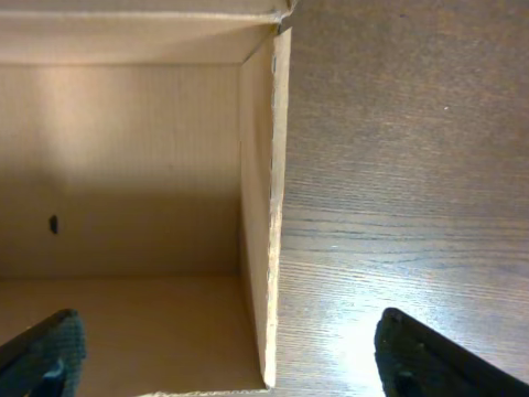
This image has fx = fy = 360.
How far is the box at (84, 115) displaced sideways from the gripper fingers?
For the box at (84, 115): 86 mm to the left.
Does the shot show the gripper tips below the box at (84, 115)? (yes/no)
Yes.
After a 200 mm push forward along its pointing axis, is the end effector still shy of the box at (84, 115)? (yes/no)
No
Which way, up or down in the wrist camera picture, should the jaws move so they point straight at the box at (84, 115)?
Move the hand up.
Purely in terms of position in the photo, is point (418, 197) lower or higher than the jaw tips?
In the photo, point (418, 197) appears higher than the jaw tips.
